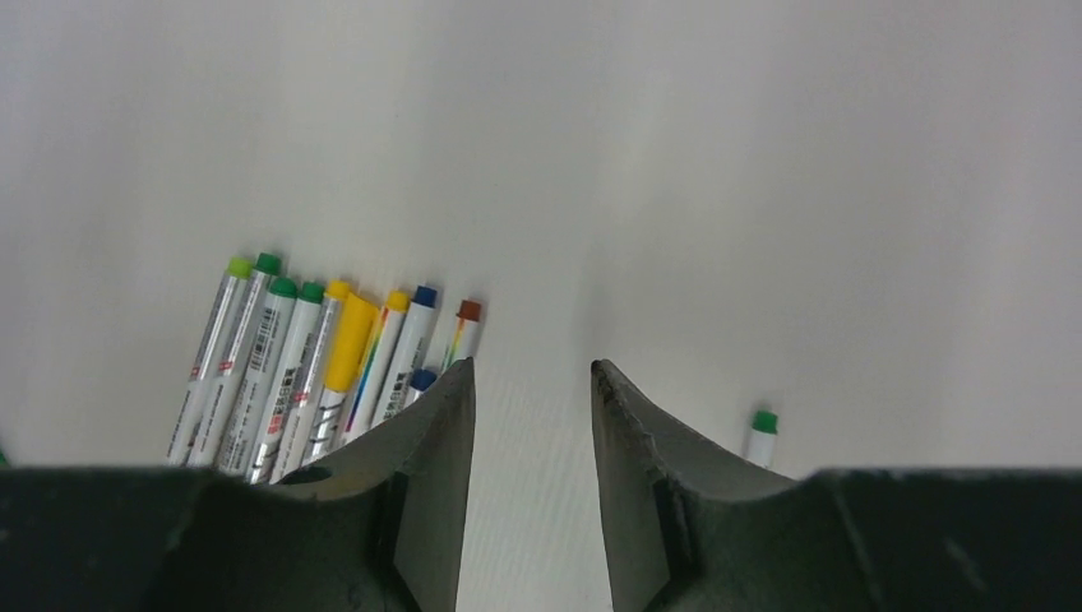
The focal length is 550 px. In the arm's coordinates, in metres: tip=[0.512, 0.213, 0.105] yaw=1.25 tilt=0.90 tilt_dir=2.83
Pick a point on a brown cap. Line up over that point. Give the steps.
Brown cap: pixel (471, 309)
Spot straight below the gripper: (537, 350)
Error right in the image ≈ -0.029 m
Error up in the image ≈ 0.018 m
Image right, in the arm's axes = (cos(yaw), sin(yaw)) = (cos(1.25), sin(1.25)) = (0.315, 0.949)
Image up, in the arm's axes = (-sin(yaw), cos(yaw)) = (-0.949, 0.315)
Move = error right × image right + error up × image up = -0.029 × (0.315, 0.949) + 0.018 × (-0.949, 0.315) = (-0.026, -0.022) m
New position = tip + move = (0.512, 0.213) + (-0.026, -0.022) = (0.486, 0.191) m
Distance to move = √((-0.026)² + (-0.022)²) = 0.034 m
Lined up before moving (within 0.02 m)? 0.034 ≥ 0.02, so no
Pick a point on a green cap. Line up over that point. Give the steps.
Green cap: pixel (313, 290)
Spot straight below the gripper: (537, 350)
Error right in the image ≈ -0.097 m
Error up in the image ≈ 0.026 m
Image right, in the arm's axes = (cos(yaw), sin(yaw)) = (cos(1.25), sin(1.25)) = (0.315, 0.949)
Image up, in the arm's axes = (-sin(yaw), cos(yaw)) = (-0.949, 0.315)
Move = error right × image right + error up × image up = -0.097 × (0.315, 0.949) + 0.026 × (-0.949, 0.315) = (-0.055, -0.084) m
New position = tip + move = (0.512, 0.213) + (-0.055, -0.084) = (0.457, 0.129) m
Distance to move = √((-0.055)² + (-0.084)²) = 0.100 m
Lined up before moving (within 0.02 m)? 0.100 ≥ 0.02, so no
